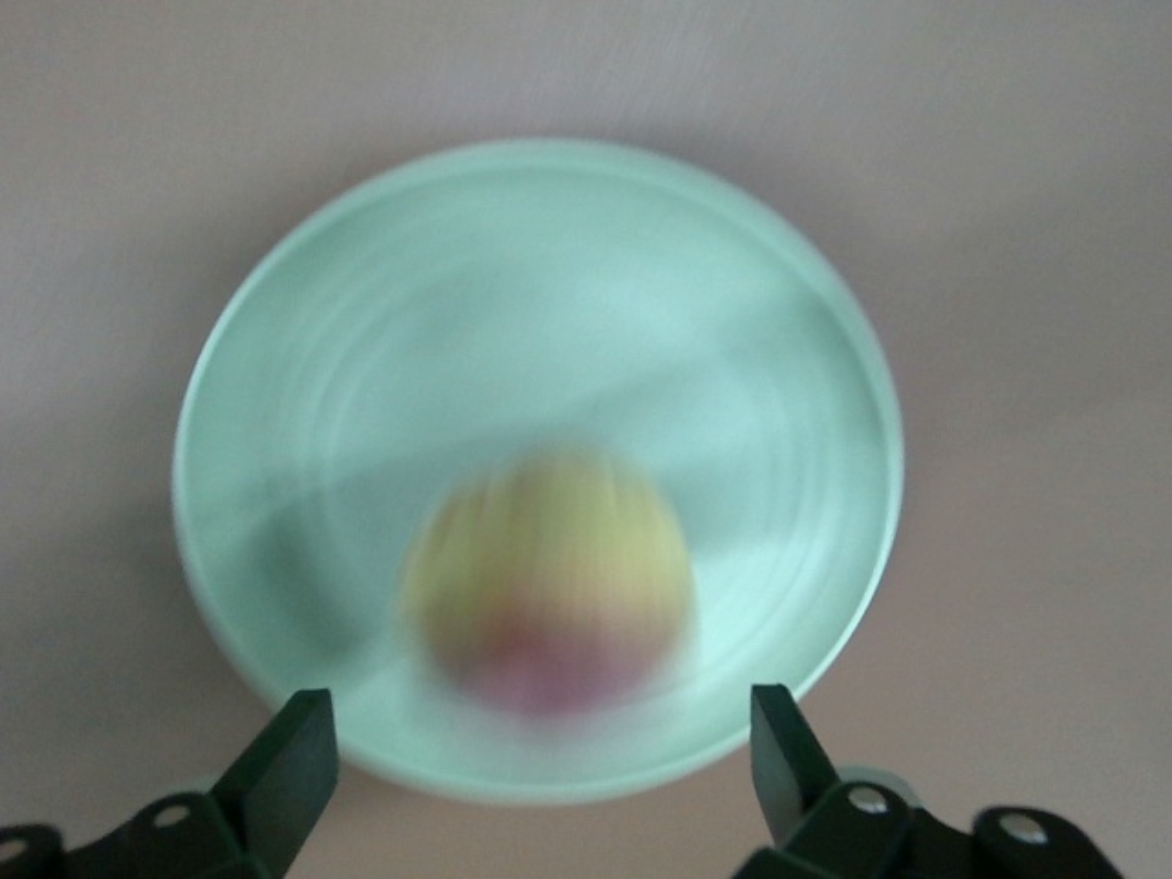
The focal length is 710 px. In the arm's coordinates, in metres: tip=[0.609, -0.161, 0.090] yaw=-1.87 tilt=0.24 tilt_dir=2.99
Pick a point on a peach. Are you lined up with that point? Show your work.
Peach: pixel (548, 597)
Going straight down, the gripper lands at: (546, 565)
Error right in the image ≈ 0.000 m
Error up in the image ≈ -0.009 m
Image right, in the arm's axes = (cos(yaw), sin(yaw)) = (cos(-1.87), sin(-1.87)) = (-0.295, -0.956)
Image up, in the arm's axes = (-sin(yaw), cos(yaw)) = (0.956, -0.295)
Move = error right · image right + error up · image up = 0.000 · (-0.295, -0.956) + (-0.009) · (0.956, -0.295) = (-0.009, 0.003) m
New position = tip + move = (0.609, -0.161) + (-0.009, 0.003) = (0.600, -0.158) m
Length of the move = √((-0.009)² + 0.003²) = 0.009 m
Lined up (within 0.02 m)? 0.009 < 0.02, so yes
